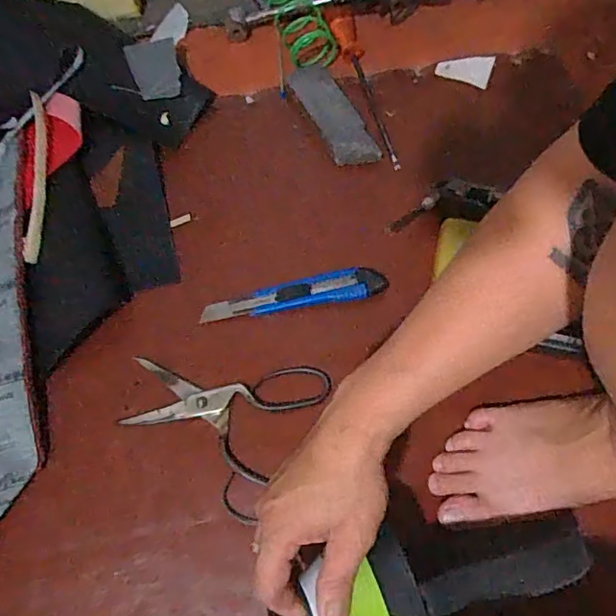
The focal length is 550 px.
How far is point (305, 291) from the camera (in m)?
0.542
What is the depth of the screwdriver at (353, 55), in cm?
63.8
